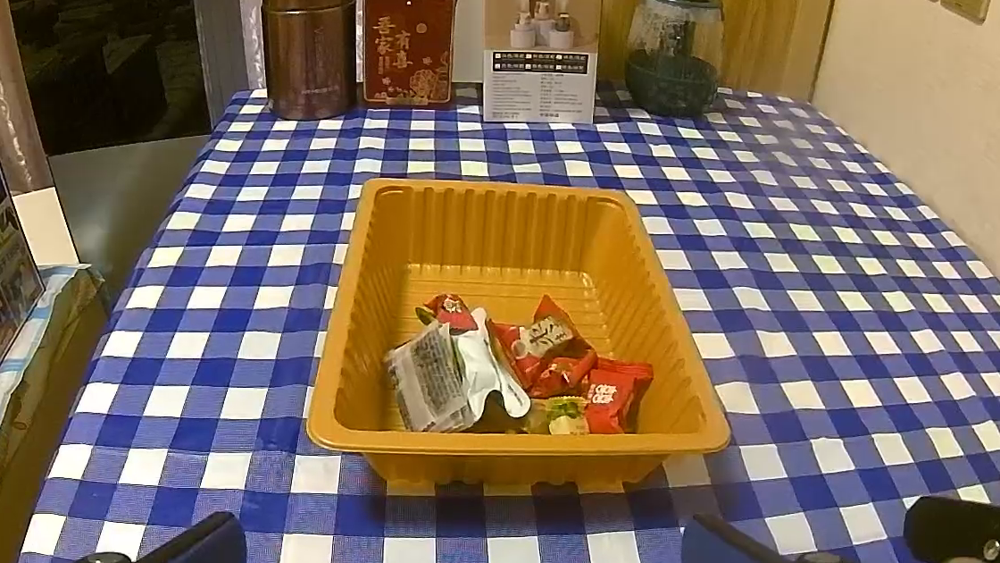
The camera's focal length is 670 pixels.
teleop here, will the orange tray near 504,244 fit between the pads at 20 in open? yep
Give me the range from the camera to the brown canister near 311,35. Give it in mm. The depth is 693 mm.
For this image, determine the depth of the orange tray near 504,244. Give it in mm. Depth: 531 mm.
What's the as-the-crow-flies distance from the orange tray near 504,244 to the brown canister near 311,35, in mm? It comes to 385 mm.
